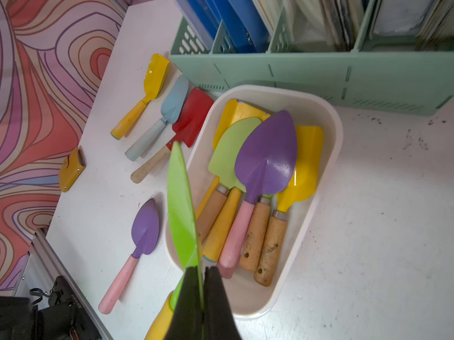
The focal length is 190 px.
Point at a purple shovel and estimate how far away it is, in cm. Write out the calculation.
Position in the image: (267, 155)
Edges: (221, 252), (290, 115)
Size in the image = √((290 − 221)² + (252 − 115)²) = 153 px
True size ≈ 18.7 cm
Depth = focal length × true size / size in the image = 190 × 18.7 / 153 = 23.2 cm
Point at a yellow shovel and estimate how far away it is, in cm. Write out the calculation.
Position in the image: (157, 66)
Edges: (120, 138), (164, 58)
Size in the image = √((164 − 120)² + (138 − 58)²) = 91 px
True size ≈ 19.4 cm
Depth = focal length × true size / size in the image = 190 × 19.4 / 91 = 40.5 cm
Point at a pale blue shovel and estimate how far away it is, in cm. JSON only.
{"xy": [172, 104], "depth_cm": 39.2}
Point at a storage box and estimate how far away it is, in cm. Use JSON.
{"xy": [241, 289], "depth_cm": 24.5}
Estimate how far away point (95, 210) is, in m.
0.473
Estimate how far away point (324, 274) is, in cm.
22.5
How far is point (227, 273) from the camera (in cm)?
25.8
